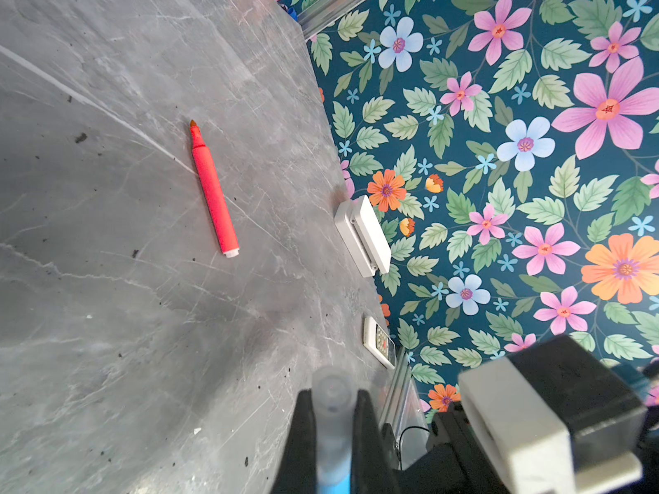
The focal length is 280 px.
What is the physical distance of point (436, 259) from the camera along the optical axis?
61.5 centimetres

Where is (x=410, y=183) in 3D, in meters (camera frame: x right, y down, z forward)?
(0.179, -0.130, 0.602)

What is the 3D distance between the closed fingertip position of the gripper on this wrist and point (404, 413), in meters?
0.579

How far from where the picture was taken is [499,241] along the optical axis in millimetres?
555

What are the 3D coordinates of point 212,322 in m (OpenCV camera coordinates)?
(-0.101, 0.061, 0.243)

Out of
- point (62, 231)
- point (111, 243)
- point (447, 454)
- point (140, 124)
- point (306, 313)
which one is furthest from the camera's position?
point (306, 313)

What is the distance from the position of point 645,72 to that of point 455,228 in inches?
13.76

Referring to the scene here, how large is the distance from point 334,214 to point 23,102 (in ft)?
1.271

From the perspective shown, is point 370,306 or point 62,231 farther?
point 370,306

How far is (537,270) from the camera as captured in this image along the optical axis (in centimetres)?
53.6

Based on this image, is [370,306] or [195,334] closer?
[195,334]

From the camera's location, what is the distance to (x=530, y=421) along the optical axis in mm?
86

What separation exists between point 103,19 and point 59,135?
0.108m

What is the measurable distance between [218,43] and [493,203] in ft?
1.729

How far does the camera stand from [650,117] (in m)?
0.425

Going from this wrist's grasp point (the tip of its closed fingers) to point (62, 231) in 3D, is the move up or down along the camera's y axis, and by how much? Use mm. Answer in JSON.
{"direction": "up", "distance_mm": 61}

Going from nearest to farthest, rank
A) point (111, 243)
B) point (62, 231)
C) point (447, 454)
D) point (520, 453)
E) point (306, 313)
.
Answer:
point (520, 453) → point (447, 454) → point (62, 231) → point (111, 243) → point (306, 313)

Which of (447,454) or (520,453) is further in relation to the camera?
(447,454)

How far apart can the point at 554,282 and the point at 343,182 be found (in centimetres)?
45.9

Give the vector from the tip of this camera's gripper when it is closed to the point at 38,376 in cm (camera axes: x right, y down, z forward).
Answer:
(-15.4, 1.1, 5.4)

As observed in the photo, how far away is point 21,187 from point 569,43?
2.290ft

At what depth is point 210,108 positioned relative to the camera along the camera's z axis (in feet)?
0.972

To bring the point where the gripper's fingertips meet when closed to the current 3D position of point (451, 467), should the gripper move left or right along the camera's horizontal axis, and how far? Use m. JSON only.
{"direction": "right", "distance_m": 0.063}

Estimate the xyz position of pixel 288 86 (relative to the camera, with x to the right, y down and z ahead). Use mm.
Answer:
(-67, -247, 459)

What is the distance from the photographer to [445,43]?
1.704ft

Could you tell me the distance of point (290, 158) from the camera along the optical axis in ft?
1.356

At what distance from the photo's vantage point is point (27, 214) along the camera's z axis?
0.158 metres
